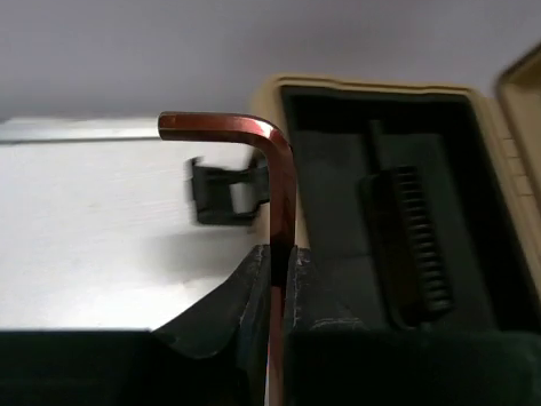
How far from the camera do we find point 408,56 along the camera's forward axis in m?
0.529

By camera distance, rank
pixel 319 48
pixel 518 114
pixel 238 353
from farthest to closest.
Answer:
pixel 319 48
pixel 518 114
pixel 238 353

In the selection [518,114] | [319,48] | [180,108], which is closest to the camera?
[518,114]

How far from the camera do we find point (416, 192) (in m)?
0.369

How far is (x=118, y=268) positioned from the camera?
46.1 centimetres

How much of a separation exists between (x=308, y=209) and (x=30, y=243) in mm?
276

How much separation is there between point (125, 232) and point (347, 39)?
12.30 inches

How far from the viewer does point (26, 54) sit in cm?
42.5

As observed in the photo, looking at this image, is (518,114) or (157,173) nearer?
(518,114)

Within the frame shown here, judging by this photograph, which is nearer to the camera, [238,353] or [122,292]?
[238,353]

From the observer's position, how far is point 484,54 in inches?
21.64

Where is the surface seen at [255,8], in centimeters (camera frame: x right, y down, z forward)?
(-1.3, -18.0, 41.8)

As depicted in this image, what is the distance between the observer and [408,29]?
0.481m

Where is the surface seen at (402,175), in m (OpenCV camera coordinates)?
(0.111, -0.023, 0.372)

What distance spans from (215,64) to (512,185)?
323 millimetres

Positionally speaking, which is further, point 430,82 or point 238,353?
point 430,82

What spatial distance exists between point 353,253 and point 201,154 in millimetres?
234

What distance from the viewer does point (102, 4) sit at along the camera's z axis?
386 mm

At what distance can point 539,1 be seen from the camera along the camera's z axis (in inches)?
18.67

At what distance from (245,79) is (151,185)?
6.30 inches

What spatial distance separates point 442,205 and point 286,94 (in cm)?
18.9

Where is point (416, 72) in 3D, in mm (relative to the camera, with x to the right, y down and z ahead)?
(186, -166, 560)

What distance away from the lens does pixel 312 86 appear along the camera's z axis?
0.389 meters
